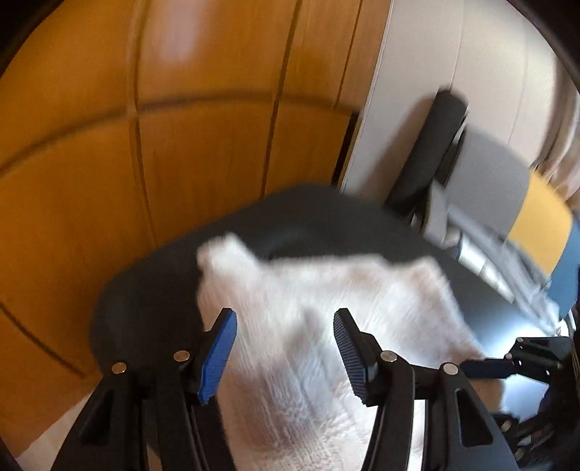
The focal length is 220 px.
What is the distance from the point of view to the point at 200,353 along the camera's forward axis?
75mm

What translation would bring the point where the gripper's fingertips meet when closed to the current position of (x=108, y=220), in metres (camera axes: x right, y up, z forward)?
(-0.256, 0.079, 0.115)

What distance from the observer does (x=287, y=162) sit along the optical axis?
569 mm

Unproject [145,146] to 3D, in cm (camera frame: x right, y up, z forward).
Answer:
(-20.1, 15.1, 24.6)

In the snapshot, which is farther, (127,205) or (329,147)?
(329,147)

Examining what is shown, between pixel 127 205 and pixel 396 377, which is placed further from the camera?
pixel 127 205

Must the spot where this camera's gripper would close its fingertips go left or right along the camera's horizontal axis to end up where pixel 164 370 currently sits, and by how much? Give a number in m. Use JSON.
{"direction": "left", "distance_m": 0.043}

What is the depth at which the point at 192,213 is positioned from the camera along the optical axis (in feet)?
1.30

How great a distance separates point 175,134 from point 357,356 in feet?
1.18

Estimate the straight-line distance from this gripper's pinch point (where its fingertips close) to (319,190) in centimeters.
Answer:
31.7

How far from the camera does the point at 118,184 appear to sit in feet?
0.77

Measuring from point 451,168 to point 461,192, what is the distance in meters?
0.11

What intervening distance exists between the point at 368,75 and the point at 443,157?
47.7 cm

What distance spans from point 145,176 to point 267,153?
0.992 feet

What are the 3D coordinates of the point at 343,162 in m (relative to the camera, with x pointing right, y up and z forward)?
(0.238, 0.363, 0.836)

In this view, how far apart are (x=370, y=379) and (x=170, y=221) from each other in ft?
1.27

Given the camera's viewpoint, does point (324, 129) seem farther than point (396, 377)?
Yes

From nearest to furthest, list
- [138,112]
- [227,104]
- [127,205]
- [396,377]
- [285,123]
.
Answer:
[396,377], [138,112], [127,205], [227,104], [285,123]

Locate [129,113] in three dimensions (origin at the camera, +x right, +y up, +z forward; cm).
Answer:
(-20.3, 17.9, 19.4)

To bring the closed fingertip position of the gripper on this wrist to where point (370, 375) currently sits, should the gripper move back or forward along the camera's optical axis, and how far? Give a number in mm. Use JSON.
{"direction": "back", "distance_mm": 63}

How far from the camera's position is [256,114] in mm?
394

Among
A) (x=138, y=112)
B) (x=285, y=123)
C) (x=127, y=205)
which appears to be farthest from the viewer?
(x=285, y=123)

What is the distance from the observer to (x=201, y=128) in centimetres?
31.0

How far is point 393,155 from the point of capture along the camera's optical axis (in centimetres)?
89.2

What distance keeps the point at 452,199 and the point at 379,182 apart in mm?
386

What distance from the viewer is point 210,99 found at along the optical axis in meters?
0.29

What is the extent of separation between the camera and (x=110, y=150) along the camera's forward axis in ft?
0.65
